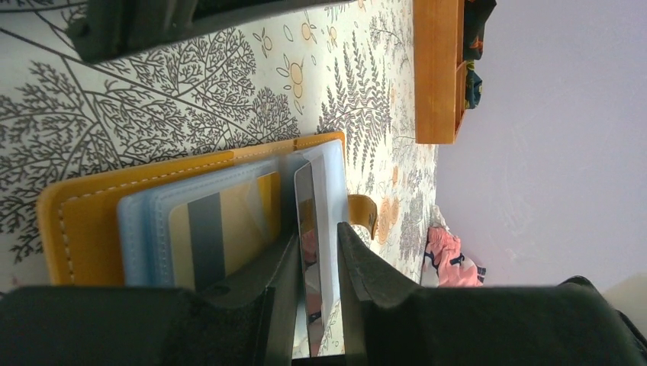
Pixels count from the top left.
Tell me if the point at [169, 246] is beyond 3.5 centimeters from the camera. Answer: Yes.
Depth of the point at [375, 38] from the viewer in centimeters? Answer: 25.9
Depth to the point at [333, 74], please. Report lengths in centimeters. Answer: 19.5
